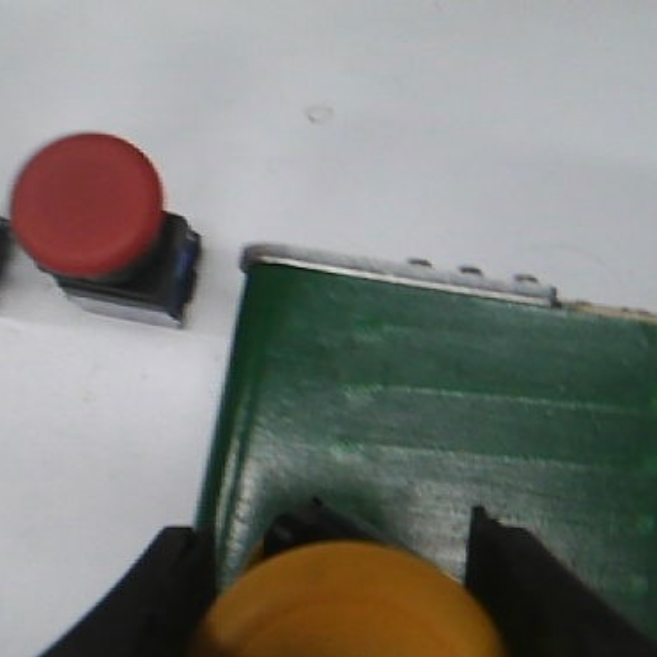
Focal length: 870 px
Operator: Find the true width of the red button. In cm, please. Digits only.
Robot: 3.6
